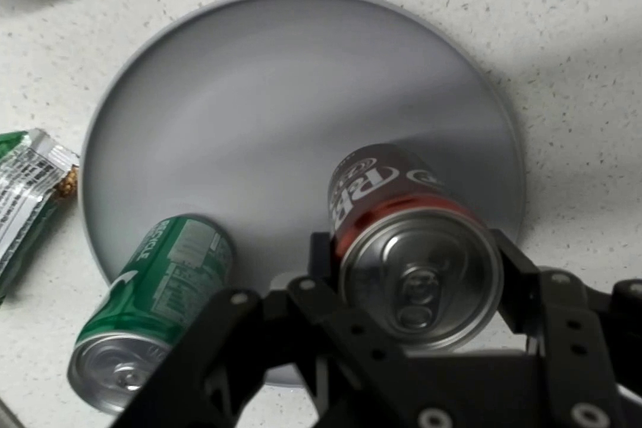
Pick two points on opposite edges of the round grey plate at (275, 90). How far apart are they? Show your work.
True span ~ 24.5 cm
Edge pixels: (84, 144), (519, 144)
Span in pixels = 519 - 84 = 435 px
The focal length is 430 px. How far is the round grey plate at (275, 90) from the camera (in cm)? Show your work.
Depth = focal length * true span / span in pixels = 430 * 24.5 / 435 = 24.2 cm
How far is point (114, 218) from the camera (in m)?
0.266
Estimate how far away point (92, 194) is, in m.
0.253
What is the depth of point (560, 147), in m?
0.266
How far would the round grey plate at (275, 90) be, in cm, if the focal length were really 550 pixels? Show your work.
Depth = focal length * true span / span in pixels = 550 * 24.5 / 435 = 31.0 cm
